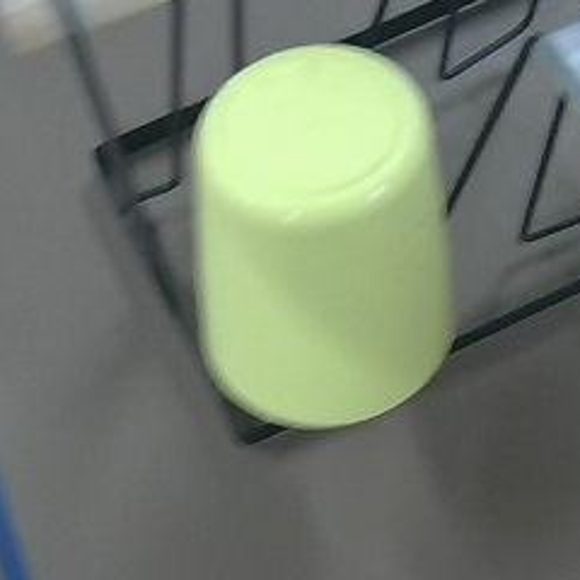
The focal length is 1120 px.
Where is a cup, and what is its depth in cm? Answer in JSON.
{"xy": [320, 206], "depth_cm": 25.6}
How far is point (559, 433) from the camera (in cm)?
40.2
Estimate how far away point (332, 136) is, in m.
0.26
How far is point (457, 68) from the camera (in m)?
0.43
